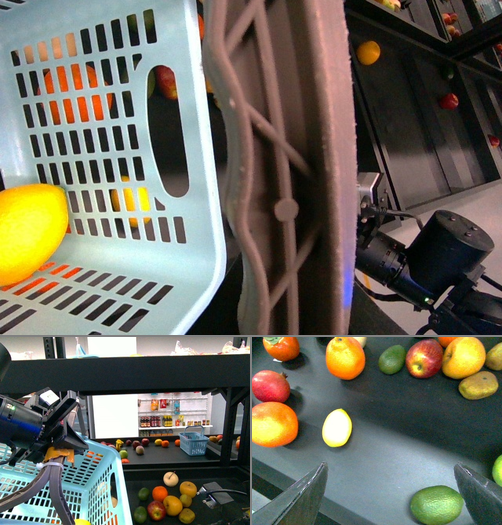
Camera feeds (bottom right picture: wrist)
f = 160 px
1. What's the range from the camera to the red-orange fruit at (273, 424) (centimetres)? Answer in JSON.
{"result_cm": 28.8}
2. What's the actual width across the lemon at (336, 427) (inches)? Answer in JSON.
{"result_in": 2.3}
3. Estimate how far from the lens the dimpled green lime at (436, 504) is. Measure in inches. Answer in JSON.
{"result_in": 8.9}
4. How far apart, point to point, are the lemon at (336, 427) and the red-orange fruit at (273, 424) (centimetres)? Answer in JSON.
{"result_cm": 11.7}
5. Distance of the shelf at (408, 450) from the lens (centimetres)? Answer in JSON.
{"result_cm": 30.9}
